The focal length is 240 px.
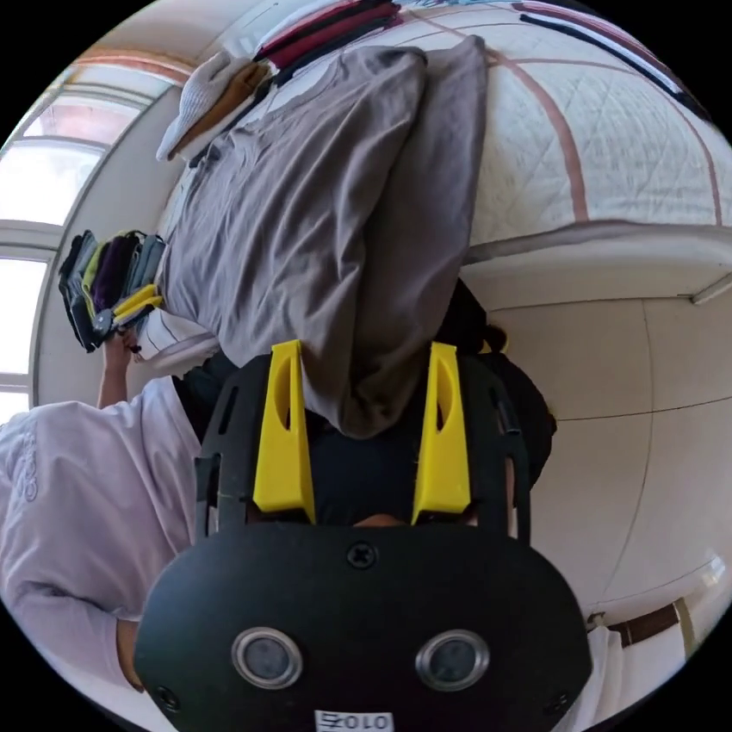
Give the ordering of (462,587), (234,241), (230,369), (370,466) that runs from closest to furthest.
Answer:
(462,587) < (370,466) < (234,241) < (230,369)

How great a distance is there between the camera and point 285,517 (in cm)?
5.8

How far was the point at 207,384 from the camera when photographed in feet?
1.018

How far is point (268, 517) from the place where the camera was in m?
0.057

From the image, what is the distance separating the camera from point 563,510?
47.2 centimetres

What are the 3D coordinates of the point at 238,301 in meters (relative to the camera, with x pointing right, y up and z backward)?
(-0.136, 0.070, -0.236)

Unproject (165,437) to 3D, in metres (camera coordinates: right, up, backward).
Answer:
(-0.282, -0.097, -0.261)

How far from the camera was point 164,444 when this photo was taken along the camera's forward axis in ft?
0.835

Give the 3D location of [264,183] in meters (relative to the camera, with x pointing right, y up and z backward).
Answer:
(-0.106, 0.193, -0.202)

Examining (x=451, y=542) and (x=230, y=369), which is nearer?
(x=451, y=542)

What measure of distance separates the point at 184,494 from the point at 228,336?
213mm

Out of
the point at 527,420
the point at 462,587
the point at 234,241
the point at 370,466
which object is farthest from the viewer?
the point at 234,241

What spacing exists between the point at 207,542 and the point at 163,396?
0.389 meters

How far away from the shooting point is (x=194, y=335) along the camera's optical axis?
462 mm

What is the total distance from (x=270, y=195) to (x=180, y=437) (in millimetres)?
322

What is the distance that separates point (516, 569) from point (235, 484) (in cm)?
8.0

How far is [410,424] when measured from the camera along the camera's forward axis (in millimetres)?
170

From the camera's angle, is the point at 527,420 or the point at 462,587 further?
the point at 527,420

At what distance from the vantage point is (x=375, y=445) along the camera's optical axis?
0.574ft

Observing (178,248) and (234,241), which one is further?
(178,248)

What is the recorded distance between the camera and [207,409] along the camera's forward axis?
0.992ft

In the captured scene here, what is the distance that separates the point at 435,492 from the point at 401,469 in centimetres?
11.1

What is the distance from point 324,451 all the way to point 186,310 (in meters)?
0.380
